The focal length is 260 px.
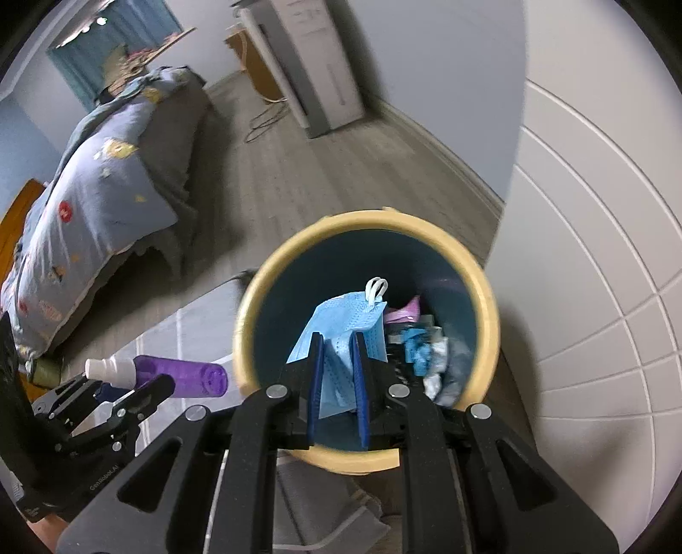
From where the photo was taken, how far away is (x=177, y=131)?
91.7cm

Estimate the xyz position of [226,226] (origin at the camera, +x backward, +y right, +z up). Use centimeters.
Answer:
(-78.7, -36.4, 17.2)

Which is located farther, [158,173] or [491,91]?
[158,173]

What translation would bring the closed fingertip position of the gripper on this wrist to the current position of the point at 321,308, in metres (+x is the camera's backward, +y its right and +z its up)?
(-0.043, -0.012, 0.017)

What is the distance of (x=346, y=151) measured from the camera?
77.0 centimetres

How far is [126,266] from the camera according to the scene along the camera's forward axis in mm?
945

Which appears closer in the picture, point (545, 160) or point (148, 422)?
point (545, 160)

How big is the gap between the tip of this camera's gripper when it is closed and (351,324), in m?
0.023

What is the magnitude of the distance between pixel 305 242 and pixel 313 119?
732mm

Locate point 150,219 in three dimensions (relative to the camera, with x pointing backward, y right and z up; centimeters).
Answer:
(-58.3, -52.6, 16.7)

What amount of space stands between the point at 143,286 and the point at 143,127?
2.003 ft

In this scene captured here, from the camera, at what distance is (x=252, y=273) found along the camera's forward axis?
0.373m

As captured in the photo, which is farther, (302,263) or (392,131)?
(392,131)

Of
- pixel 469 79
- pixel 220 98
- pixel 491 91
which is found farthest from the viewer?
pixel 220 98

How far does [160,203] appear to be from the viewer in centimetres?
57.9

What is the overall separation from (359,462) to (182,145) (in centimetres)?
130.2

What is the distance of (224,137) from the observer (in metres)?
1.173

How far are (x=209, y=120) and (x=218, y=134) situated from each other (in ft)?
1.467

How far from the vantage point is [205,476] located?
50 millimetres

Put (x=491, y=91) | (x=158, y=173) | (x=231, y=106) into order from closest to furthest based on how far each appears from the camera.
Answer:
1. (x=491, y=91)
2. (x=158, y=173)
3. (x=231, y=106)

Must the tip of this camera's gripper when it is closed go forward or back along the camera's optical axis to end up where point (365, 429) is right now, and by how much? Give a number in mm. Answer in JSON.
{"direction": "back", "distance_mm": 62}

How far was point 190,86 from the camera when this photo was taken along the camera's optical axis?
1.203 meters

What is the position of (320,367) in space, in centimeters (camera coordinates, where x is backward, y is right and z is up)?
(-9.8, -0.7, -3.4)

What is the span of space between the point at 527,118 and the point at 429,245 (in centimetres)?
16.0

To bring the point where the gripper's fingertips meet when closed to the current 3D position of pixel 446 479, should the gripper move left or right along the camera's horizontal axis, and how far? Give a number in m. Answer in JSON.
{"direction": "right", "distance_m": 0.024}

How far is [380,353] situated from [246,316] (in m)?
0.178

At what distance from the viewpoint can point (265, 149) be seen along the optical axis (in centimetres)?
94.3
